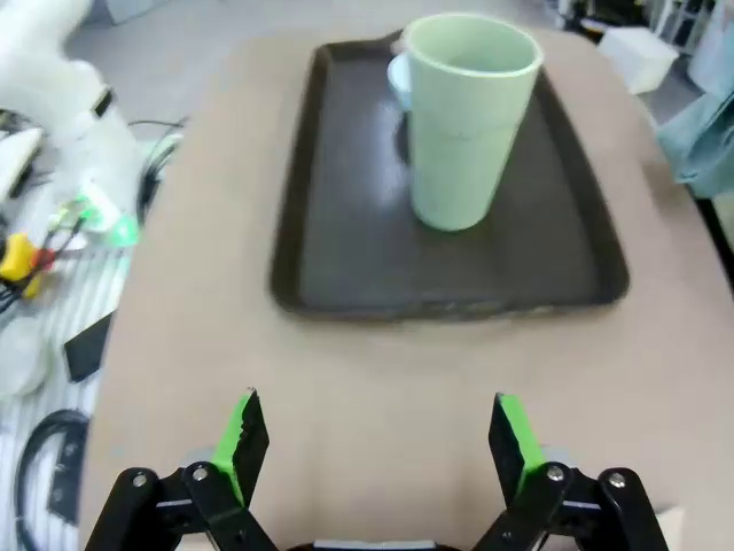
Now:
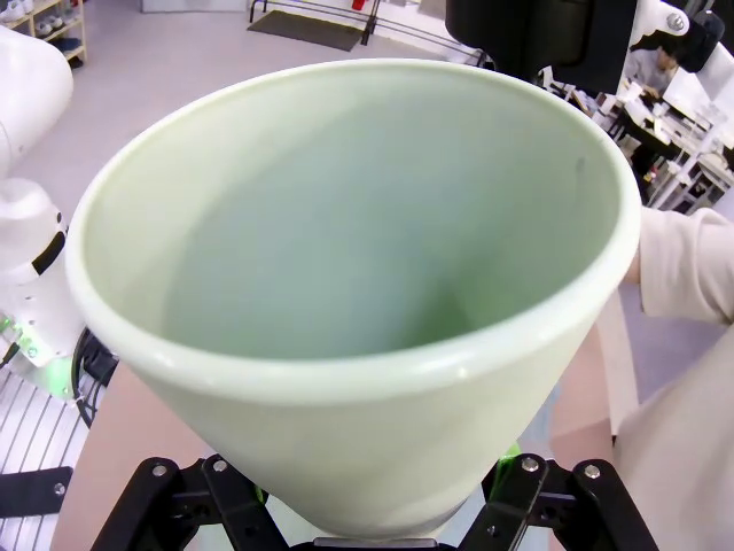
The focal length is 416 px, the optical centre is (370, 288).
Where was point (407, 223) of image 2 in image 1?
out of view
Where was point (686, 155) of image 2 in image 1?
out of view
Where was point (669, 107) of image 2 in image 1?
out of view
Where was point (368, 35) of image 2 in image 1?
out of view
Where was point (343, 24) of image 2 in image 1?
out of view
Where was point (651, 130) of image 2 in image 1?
out of view
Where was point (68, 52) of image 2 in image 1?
hidden
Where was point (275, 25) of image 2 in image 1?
out of view
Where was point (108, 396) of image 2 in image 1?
[169, 171]
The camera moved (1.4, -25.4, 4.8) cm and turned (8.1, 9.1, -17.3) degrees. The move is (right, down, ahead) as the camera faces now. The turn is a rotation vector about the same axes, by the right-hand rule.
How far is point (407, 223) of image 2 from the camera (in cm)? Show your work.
In image 1: out of view, so can't triangulate
Depth ≈ 12.0 cm
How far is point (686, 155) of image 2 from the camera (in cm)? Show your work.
In image 1: out of view, so can't triangulate
Depth ≈ 203.8 cm
